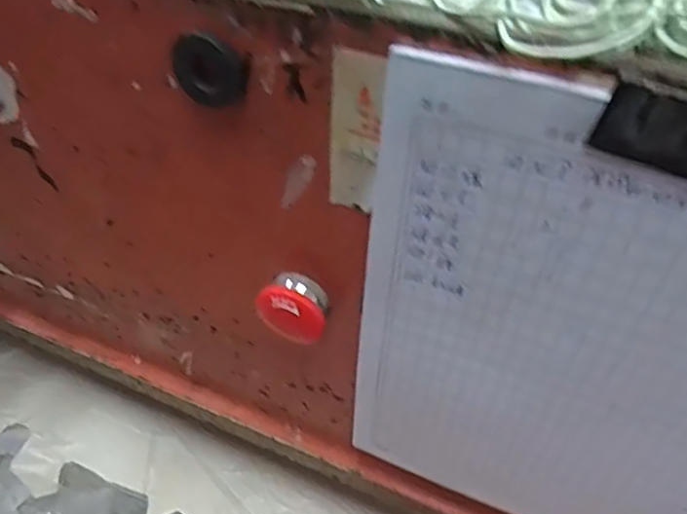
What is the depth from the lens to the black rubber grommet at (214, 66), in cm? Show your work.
Edges: (172, 69), (249, 69)
True size across the view ≈ 3.2 cm
Apparent size = 249 − 172 = 77 px
Focal length ≈ 620 px
Distance from the camera = focal length × true size / apparent size = 620 × 3.2 / 77 = 25.8 cm
